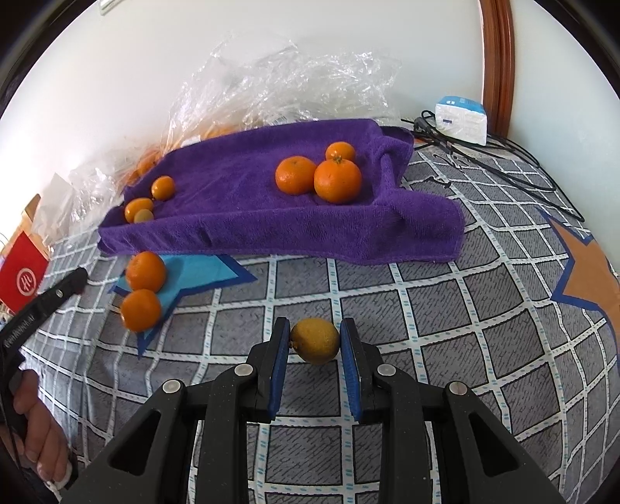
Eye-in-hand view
From the image, the width of the brownish-green round fruit at (315, 338) is estimated at 2.2 centimetres.
Comparing the blue-white tissue pack with the brownish-green round fruit at (315, 338), the object at greater depth is the blue-white tissue pack.
A straight line from the blue-white tissue pack at (461, 118) to the purple towel at (227, 205) would be 35.9 centimetres long.
